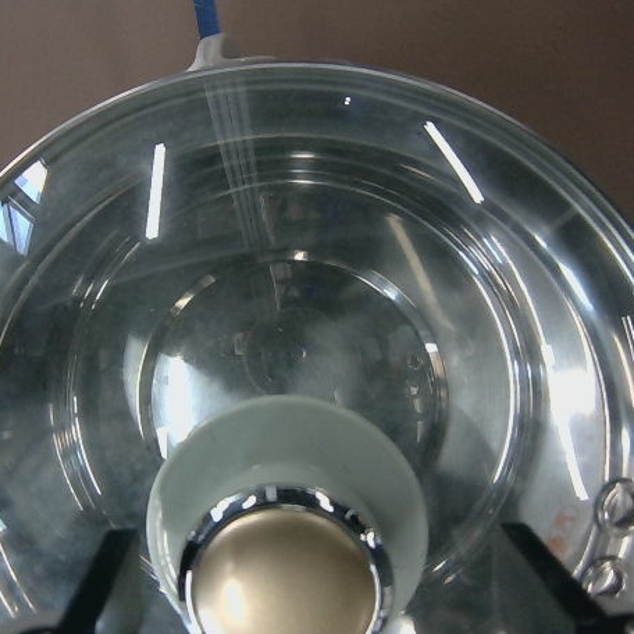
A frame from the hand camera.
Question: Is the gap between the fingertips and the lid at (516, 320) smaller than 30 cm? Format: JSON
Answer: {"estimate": true}

